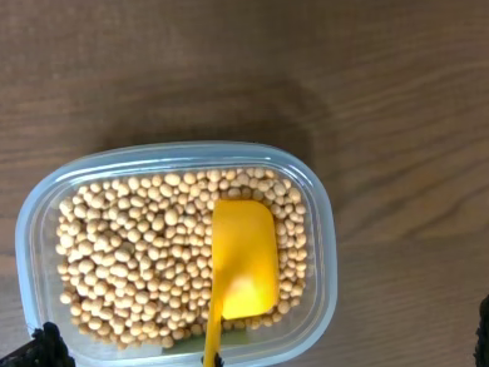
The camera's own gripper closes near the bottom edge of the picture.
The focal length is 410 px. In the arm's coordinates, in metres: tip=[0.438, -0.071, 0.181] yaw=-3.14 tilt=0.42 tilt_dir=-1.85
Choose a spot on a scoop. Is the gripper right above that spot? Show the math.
Scoop: at (245, 244)
Where the gripper would land: (232, 270)
Gap right in the image ≈ 0.007 m
Gap up in the image ≈ 0.013 m
Image right, in the arm's axes = (cos(yaw), sin(yaw)) = (cos(-3.14), sin(-3.14)) = (-1.000, -0.002)
Image up, in the arm's axes = (-sin(yaw), cos(yaw)) = (0.002, -1.000)
Move = gap right · image right + gap up · image up = 0.007 · (-1.000, -0.002) + 0.013 · (0.002, -1.000) = (-0.007, -0.013) m
Goal = tip + move = (0.438, -0.071) + (-0.007, -0.013) = (0.431, -0.084) m
Distance to move = √((-0.007)² + (-0.013)²) = 0.015 m
Lined up (within 0.02 m)? 0.015 < 0.02, so yes
